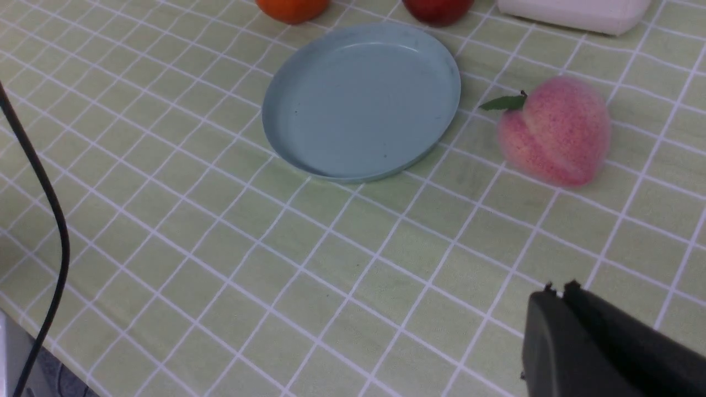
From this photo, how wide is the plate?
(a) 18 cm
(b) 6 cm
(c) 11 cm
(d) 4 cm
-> (a)
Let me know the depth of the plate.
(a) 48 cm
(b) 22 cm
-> (a)
